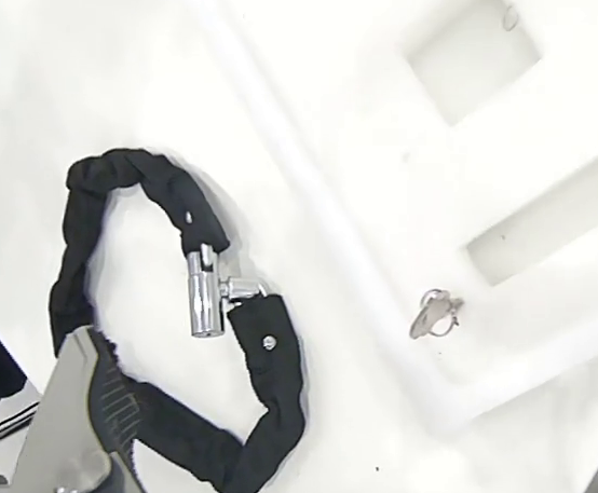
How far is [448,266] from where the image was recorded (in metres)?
0.231

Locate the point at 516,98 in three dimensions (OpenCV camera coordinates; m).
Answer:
(0.091, -0.064, 0.217)

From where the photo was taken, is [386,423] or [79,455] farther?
[386,423]

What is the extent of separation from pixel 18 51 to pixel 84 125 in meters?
0.087

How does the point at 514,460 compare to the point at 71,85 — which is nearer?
the point at 514,460

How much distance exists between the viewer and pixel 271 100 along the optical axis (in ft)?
0.891

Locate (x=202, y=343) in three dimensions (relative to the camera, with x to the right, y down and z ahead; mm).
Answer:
(-67, 66, 354)

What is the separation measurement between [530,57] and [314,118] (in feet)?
0.340

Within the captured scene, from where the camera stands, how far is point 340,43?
25.5cm

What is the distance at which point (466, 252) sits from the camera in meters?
0.227

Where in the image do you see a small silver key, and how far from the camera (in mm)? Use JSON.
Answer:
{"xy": [433, 310], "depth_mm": 232}

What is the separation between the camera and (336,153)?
256 mm

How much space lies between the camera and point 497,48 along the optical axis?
221 mm

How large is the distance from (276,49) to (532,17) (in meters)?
0.122

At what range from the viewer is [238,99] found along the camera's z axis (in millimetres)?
328

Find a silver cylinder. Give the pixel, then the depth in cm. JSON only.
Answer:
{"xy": [203, 293], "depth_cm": 30.5}

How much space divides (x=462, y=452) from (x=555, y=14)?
0.221 m

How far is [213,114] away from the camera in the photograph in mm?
337

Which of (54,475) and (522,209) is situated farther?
(522,209)
